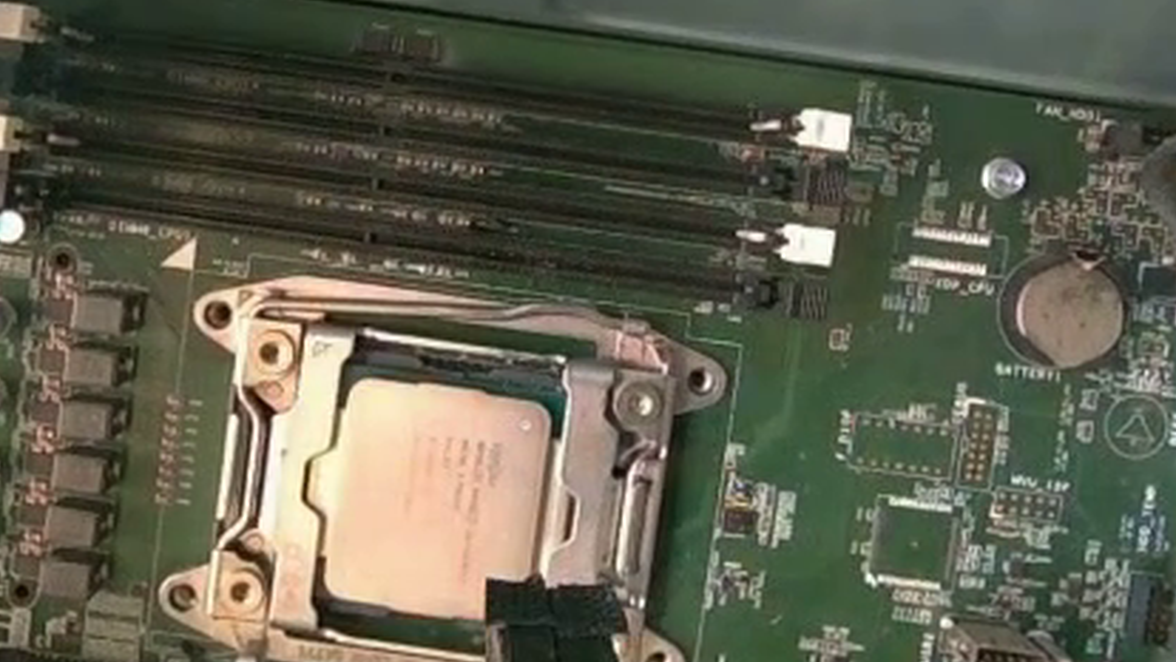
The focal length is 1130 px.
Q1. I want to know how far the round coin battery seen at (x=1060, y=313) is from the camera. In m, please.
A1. about 0.214 meters

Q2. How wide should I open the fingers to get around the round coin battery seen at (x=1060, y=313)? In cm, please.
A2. about 2.4 centimeters

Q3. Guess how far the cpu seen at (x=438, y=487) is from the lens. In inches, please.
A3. about 8.5 inches

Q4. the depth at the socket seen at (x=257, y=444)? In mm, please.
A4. about 218 millimeters

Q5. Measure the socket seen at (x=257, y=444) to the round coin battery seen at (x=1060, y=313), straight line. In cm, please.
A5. about 15.7 centimeters

